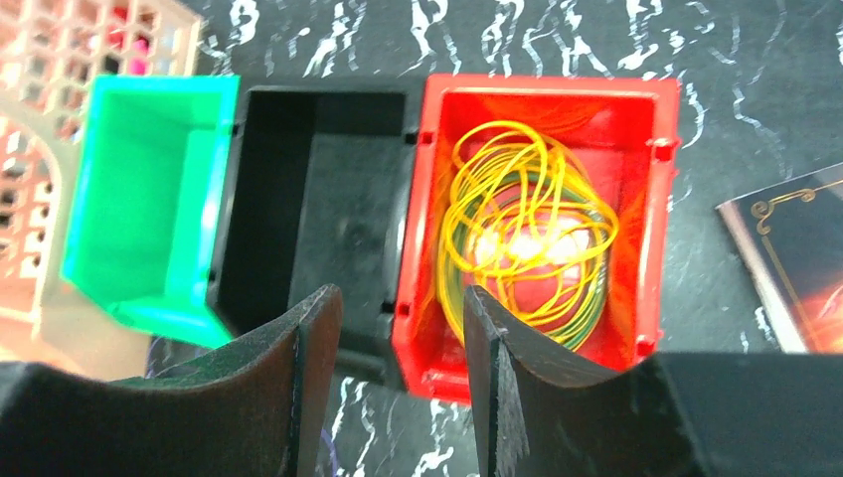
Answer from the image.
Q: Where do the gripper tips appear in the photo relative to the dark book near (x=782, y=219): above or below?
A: The gripper tips appear below the dark book near (x=782, y=219) in the photo.
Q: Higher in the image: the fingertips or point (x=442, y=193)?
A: In the image, point (x=442, y=193) appears higher than the fingertips.
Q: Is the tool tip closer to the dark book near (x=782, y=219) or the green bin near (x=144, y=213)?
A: Closer one's the dark book.
